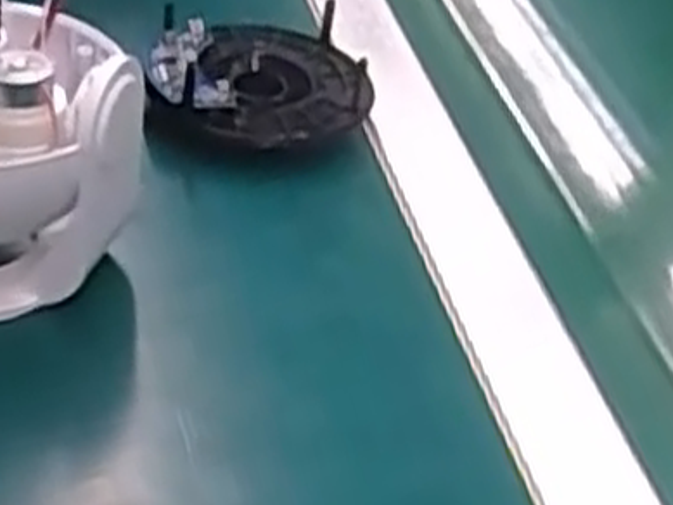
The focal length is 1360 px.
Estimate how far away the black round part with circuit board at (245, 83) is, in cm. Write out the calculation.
Opposite edges: (144, 82), (368, 72)
Real size ≈ 10.2 cm
Apparent size = sqrt((368 - 144)^2 + (82 - 72)^2) = 224 px
Depth = focal length * real size / apparent size = 1360 * 10.2 / 224 = 61.9 cm
